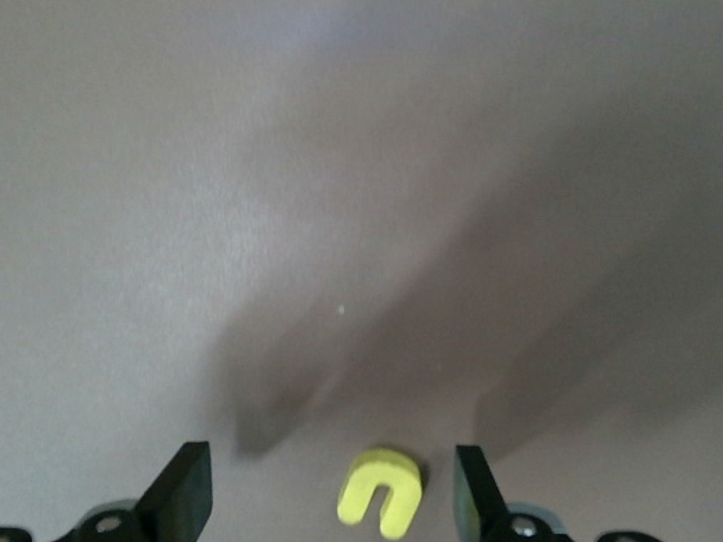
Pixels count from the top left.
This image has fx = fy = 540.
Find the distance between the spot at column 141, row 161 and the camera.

approximately 15.8 cm

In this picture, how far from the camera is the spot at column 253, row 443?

approximately 17.2 cm

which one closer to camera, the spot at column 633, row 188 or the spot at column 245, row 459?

the spot at column 633, row 188

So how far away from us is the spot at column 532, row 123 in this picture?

approximately 14.8 cm

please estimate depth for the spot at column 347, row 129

approximately 15.2 cm

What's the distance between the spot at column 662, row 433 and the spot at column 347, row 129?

approximately 13.3 cm

